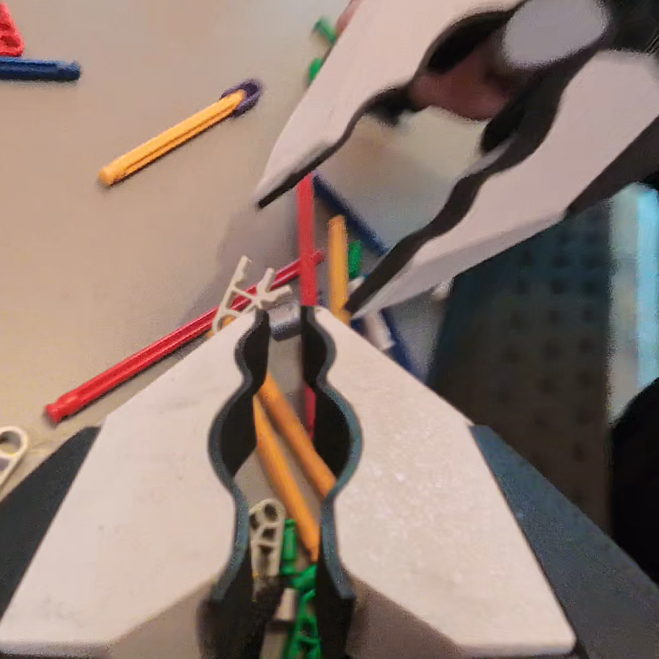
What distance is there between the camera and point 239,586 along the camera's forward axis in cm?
6.9

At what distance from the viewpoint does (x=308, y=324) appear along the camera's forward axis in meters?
0.12

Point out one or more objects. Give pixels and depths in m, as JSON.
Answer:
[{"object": "grey connector", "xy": [283, 324], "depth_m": 0.151}]

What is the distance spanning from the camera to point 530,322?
0.934 ft

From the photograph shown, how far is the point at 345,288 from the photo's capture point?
0.810ft

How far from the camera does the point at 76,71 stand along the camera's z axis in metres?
0.22

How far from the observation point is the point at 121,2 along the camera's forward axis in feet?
0.85
